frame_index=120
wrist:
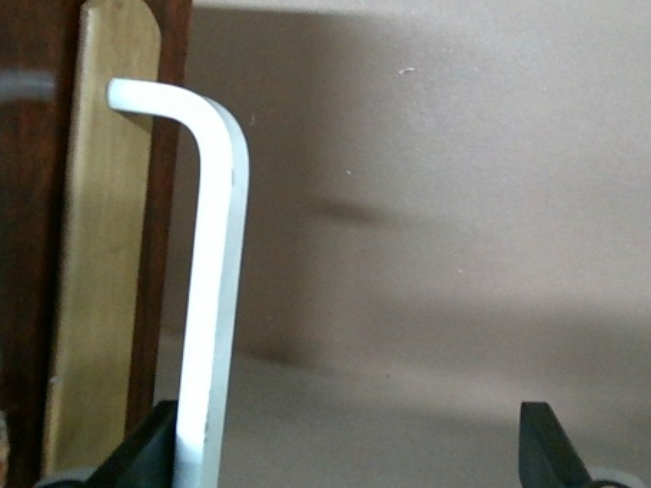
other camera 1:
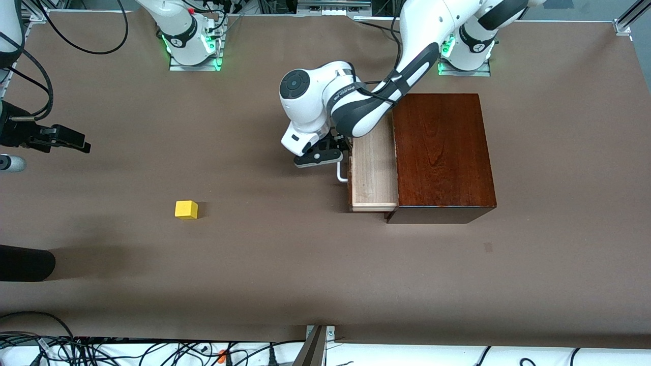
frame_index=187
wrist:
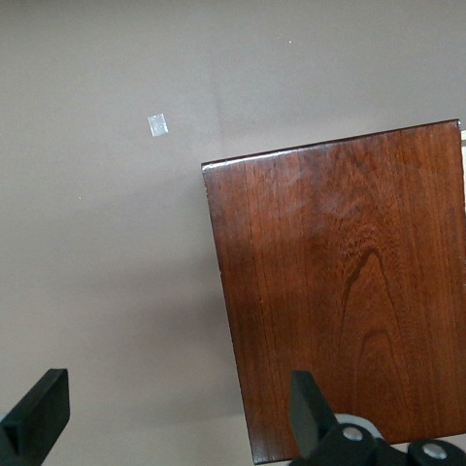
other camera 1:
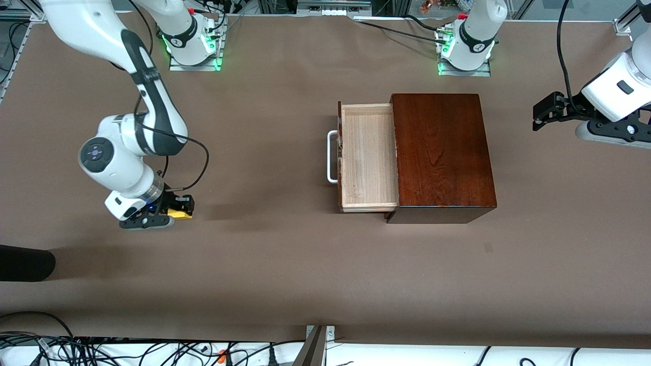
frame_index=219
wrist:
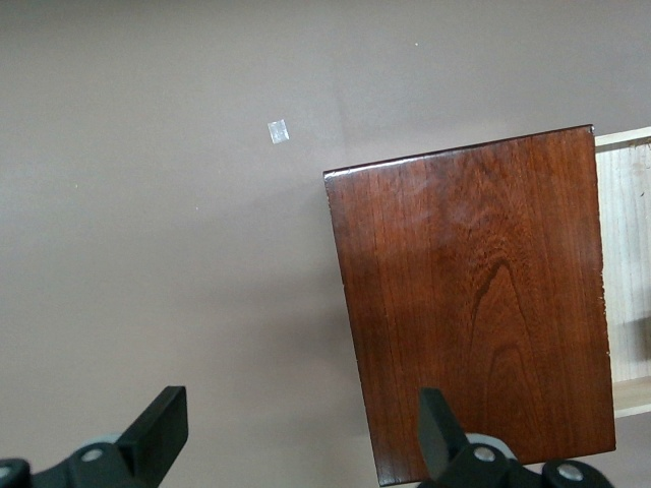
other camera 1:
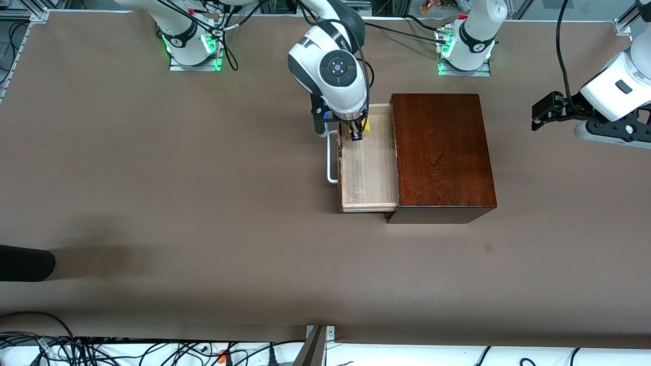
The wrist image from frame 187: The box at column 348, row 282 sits 28 centimetres from the gripper's fingertips.
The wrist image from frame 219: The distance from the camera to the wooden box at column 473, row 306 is 39 centimetres.
